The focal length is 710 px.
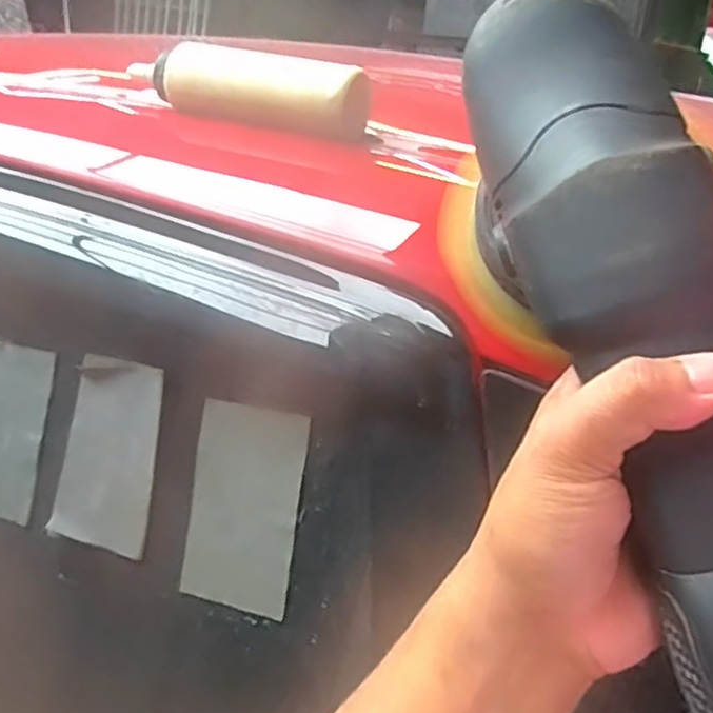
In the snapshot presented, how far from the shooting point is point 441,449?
1.240 ft

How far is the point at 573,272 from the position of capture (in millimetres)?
237

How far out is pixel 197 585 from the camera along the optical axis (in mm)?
436

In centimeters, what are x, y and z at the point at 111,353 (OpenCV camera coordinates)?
(-15.8, -0.3, 45.8)

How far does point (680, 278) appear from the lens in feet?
0.744

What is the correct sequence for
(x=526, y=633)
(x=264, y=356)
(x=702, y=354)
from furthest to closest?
(x=264, y=356) → (x=526, y=633) → (x=702, y=354)

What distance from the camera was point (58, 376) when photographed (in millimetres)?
478

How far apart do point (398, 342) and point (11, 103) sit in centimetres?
56.3

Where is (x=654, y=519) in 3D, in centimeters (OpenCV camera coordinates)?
(9.7, 5.3, 23.2)

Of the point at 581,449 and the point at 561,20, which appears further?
the point at 561,20

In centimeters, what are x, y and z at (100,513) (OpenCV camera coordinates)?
(-16.4, 10.0, 46.4)

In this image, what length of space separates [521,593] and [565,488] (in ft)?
0.137

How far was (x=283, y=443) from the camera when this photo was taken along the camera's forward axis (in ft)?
1.368

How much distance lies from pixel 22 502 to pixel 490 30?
0.420m

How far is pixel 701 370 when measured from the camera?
0.217 metres

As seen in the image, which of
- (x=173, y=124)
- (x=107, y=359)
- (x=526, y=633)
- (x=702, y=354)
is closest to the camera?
(x=702, y=354)

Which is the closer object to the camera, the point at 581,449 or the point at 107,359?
the point at 581,449

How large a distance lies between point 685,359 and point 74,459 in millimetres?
384

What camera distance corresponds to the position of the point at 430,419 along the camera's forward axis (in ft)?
1.251

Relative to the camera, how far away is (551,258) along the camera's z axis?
24.1cm

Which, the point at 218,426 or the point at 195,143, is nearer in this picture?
the point at 218,426

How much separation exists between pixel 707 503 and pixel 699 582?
0.024 metres

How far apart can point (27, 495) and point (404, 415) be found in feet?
0.900
